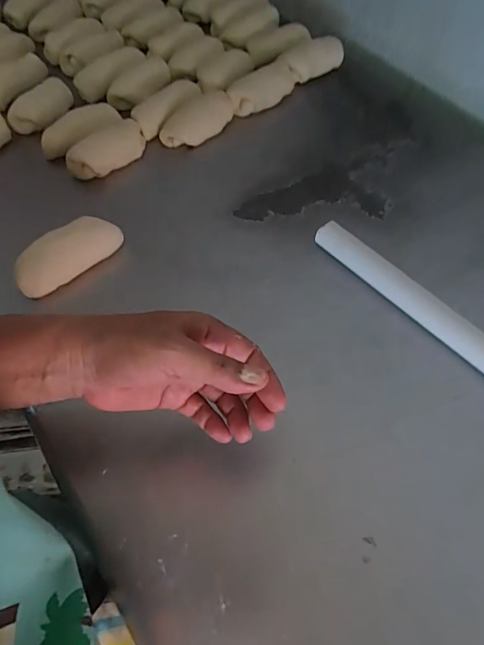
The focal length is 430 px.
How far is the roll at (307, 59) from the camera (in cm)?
71.3
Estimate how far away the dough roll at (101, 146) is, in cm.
60.0
